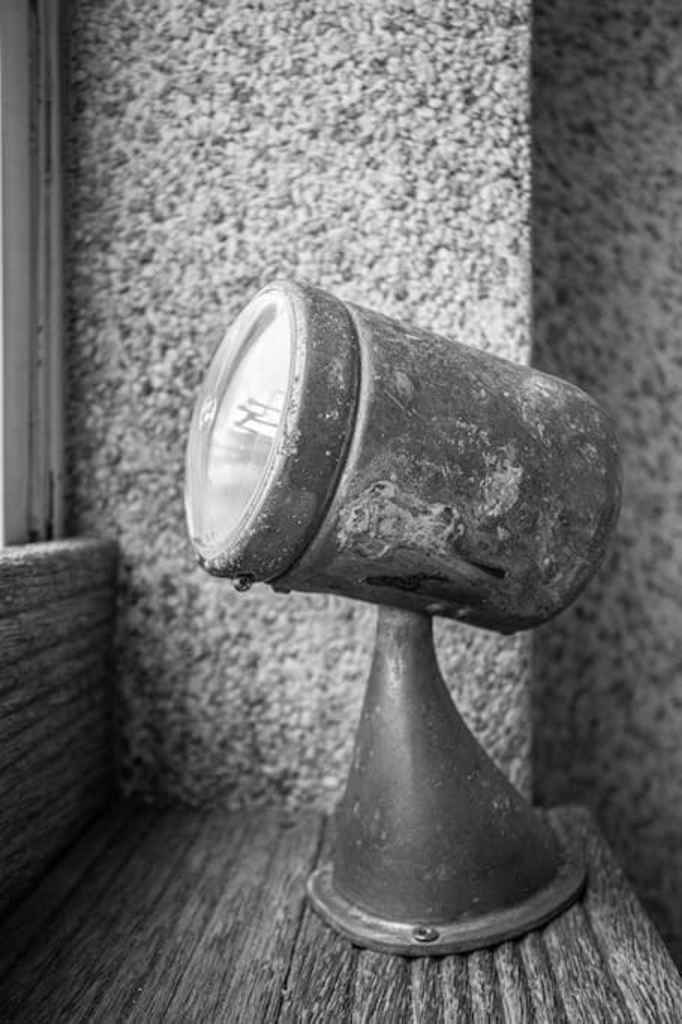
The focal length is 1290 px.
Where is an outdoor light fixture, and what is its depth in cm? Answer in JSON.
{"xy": [420, 547], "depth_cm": 65.5}
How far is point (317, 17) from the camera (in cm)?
84.3
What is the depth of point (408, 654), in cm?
71.8
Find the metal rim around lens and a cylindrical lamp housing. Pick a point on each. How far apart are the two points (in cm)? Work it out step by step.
Metal rim around lens: pixel (294, 440), depth ≈ 61.7 cm
Cylindrical lamp housing: pixel (424, 474), depth ≈ 64.2 cm
Difference across the image ≈ 6.6 cm
Depth difference = 64.2 − 61.7 = 2.5 cm
Straight-line distance = √(difference across the image² + depth difference²) = √(6.6² + 2.5²) = 7.1 cm
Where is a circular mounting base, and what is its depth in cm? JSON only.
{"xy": [448, 930], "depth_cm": 68.9}
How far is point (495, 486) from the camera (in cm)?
65.8
